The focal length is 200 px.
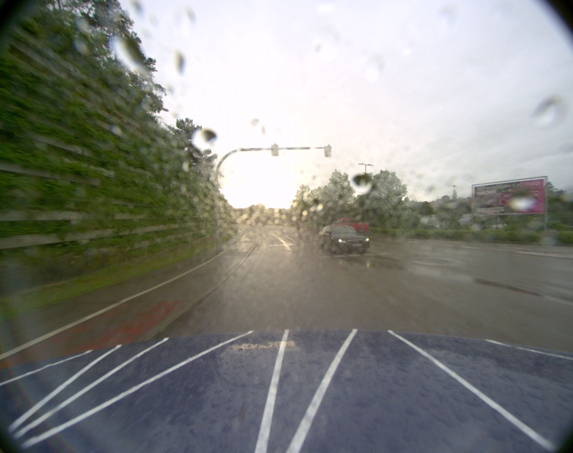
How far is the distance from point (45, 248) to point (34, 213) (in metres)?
0.90

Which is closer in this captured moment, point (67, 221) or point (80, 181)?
point (67, 221)

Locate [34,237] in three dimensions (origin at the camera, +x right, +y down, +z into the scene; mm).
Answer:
(-6084, 213, 4840)

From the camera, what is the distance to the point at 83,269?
5.74 metres

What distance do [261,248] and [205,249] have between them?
3.56 meters

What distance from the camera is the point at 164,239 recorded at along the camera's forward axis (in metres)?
9.94

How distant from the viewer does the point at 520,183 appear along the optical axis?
12.6 m

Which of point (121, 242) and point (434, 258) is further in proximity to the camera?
point (434, 258)

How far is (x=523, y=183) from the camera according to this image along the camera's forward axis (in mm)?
12512

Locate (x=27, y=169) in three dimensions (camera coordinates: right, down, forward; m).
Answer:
(-6.39, -1.44, 4.94)

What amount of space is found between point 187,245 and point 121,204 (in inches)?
190

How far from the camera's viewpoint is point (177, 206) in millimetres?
11953

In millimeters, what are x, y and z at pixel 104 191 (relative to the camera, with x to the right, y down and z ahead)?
(-6630, -1337, 7280)

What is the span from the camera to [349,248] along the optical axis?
940cm

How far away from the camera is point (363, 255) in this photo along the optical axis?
31.8ft

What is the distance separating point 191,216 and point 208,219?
534 cm

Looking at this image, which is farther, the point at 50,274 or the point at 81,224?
the point at 81,224

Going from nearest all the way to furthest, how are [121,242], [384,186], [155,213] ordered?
[121,242]
[155,213]
[384,186]

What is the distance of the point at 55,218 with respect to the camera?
543 centimetres

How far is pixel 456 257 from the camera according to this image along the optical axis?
8.58m

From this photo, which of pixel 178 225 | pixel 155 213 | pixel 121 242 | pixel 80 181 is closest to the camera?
pixel 80 181

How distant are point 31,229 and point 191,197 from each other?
11.9 m

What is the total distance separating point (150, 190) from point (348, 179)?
28653 millimetres
